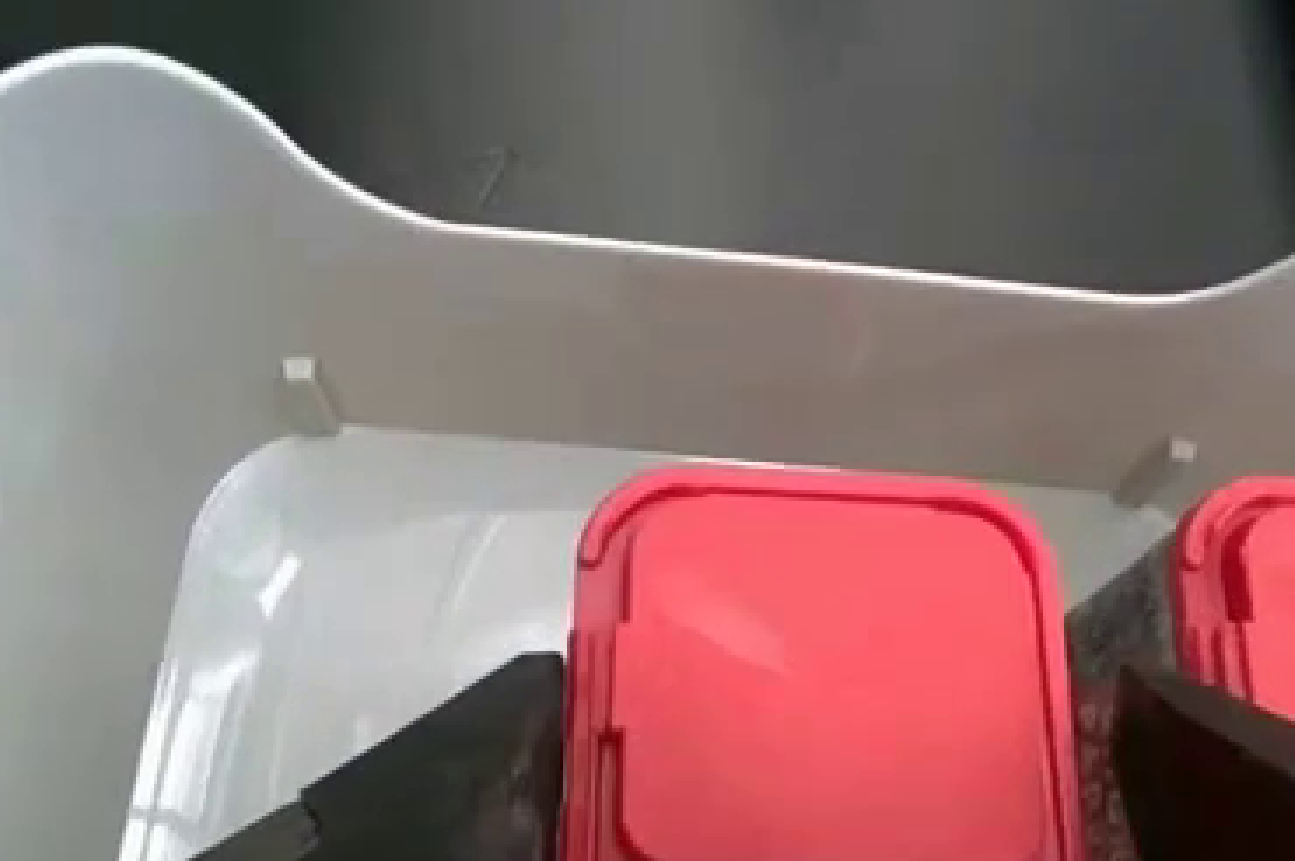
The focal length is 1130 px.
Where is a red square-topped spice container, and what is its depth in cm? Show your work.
Location: (827, 792)
Endpoints: (568, 799), (1072, 799)
Span in pixels = 1072 − 568 = 504 px
Real span ≈ 4.4 cm
Depth = focal length × real span / span in pixels = 1130 × 4.4 / 504 = 9.9 cm
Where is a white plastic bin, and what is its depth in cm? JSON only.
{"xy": [99, 260], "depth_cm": 13.2}
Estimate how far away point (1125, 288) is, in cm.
23.8
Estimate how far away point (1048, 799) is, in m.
0.10
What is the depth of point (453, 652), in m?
0.18
